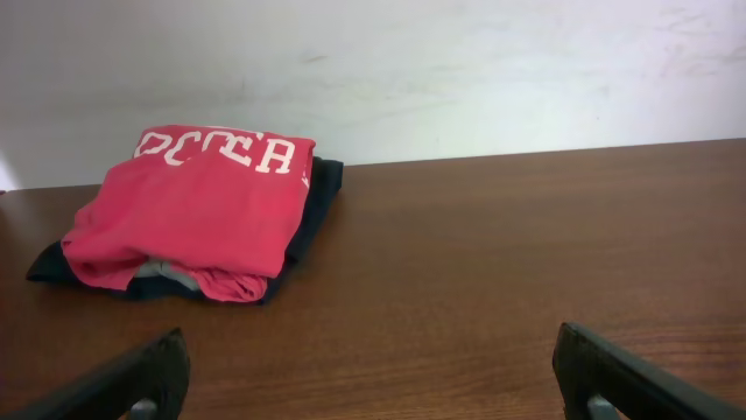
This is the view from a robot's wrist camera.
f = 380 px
Sideways, where's the red fabric located at (195, 208) compared to the fingertips? Round it. Spell it out.
Answer:
sixteen centimetres left
Could you estimate how far the dark garment located at (50, 270) is from the fingertips of the gripper? Round it. Spell it out.
Answer:
forty-four centimetres
